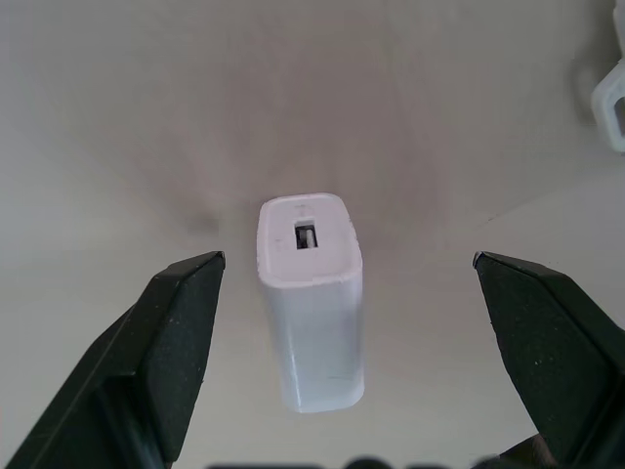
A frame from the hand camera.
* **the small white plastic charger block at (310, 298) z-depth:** 8.4 cm.
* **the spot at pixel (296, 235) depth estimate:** 9.5 cm.
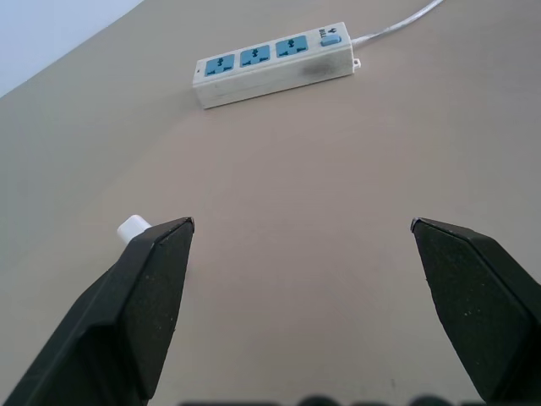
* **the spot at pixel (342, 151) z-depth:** 28.0 cm.
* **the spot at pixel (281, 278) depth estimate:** 22.4 cm.
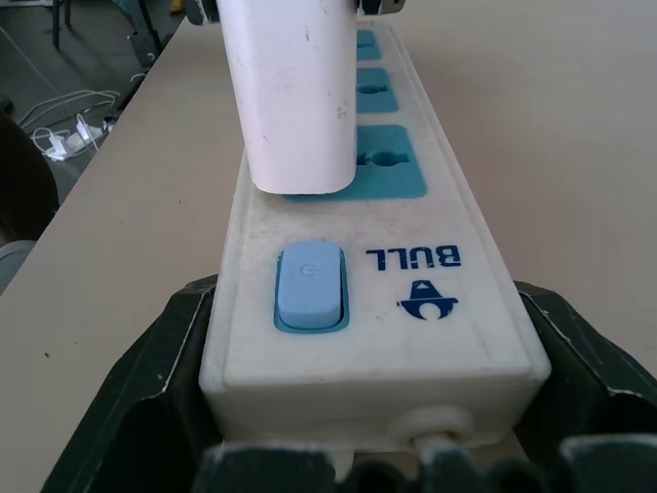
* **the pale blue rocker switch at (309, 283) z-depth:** 6.9 cm.
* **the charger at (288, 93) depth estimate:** 6.9 cm.
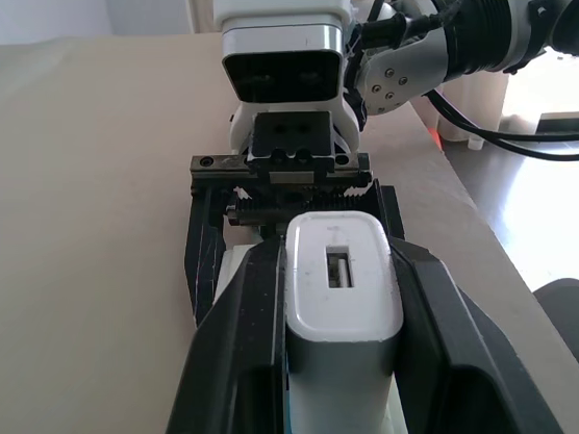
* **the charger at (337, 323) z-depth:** 7.2 cm.
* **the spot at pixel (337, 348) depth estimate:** 7.1 cm.
